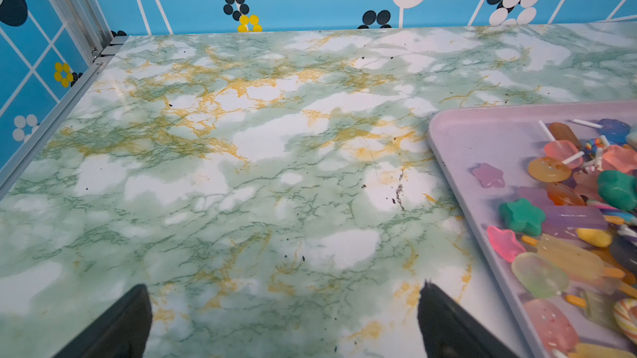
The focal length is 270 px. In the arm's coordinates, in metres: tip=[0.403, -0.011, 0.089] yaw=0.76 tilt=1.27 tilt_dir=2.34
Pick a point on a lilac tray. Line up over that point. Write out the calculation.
Lilac tray: pixel (498, 136)
Spot straight below the gripper: (283, 351)
Offset right in the image ≈ 0.194 m
Offset up in the image ≈ 0.145 m
Image right, in the arm's axes = (cos(yaw), sin(yaw)) = (cos(0.76), sin(0.76)) = (0.725, 0.689)
Image up, in the arm's axes = (-sin(yaw), cos(yaw)) = (-0.689, 0.725)
Move = offset right × image right + offset up × image up = 0.194 × (0.725, 0.689) + 0.145 × (-0.689, 0.725) = (0.041, 0.239) m
New position = tip + move = (0.403, -0.011) + (0.041, 0.239) = (0.444, 0.228) m
Length of the move = √(0.041² + 0.239²) = 0.242 m
Lined up before the move (within 0.02 m)? 0.242 ≥ 0.02, so no
